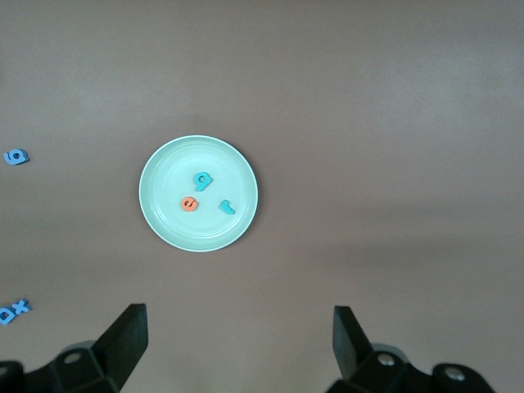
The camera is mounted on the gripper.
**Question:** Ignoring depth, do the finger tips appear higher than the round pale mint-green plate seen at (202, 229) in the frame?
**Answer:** No.

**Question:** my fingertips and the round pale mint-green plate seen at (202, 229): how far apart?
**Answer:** ~16 in.

